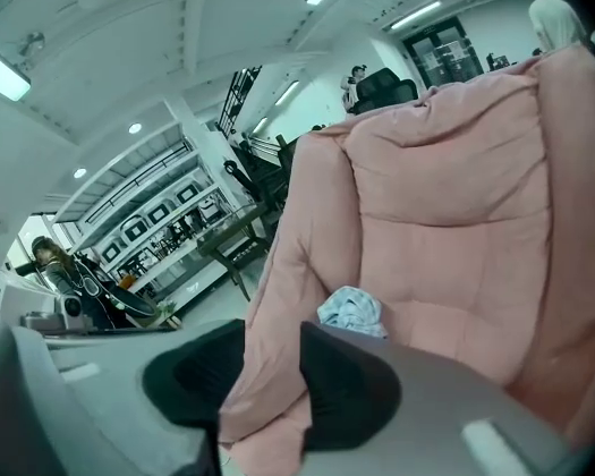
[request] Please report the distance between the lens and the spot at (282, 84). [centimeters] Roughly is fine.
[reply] Around 388 cm.
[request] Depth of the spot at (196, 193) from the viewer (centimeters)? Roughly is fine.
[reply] Roughly 177 cm from the viewpoint.
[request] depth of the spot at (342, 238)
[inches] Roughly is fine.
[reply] The depth is 13 in.
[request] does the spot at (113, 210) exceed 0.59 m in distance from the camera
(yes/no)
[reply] yes
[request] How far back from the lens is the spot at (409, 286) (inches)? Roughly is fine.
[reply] Looks like 11 in.
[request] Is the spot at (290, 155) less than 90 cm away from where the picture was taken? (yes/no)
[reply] no
